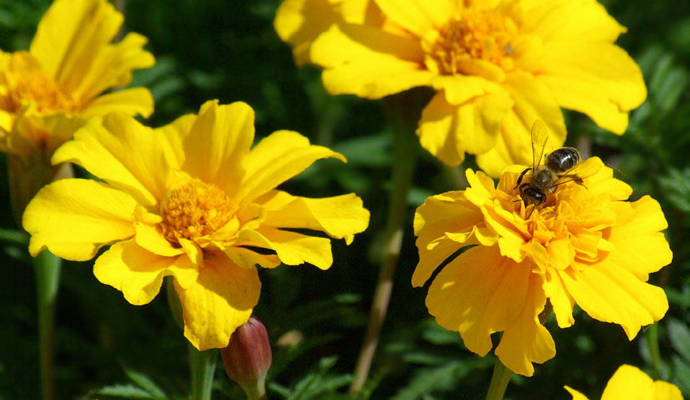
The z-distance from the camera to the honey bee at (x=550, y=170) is 18.5cm.
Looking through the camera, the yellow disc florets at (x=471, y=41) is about 20.9cm away.
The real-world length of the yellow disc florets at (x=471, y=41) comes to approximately 1.5cm.
